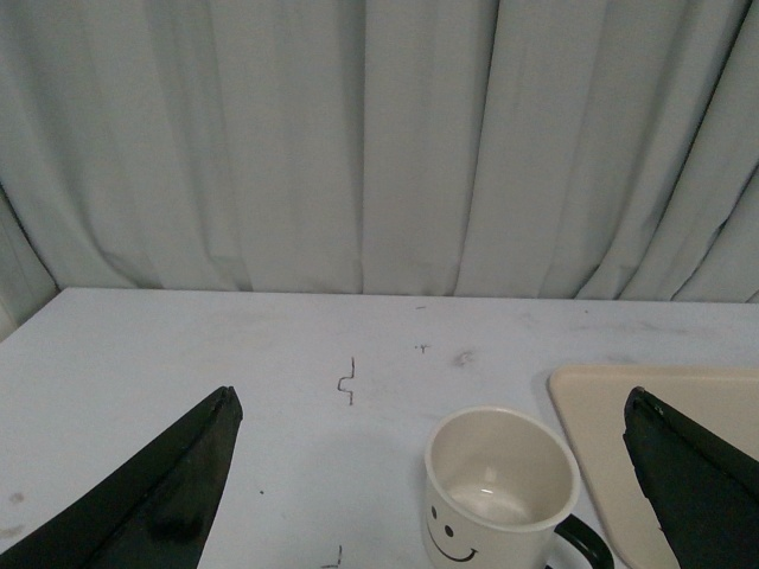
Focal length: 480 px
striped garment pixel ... No striped garment in this image
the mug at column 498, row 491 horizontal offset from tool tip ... Right: 3.4 in
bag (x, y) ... No bag visible
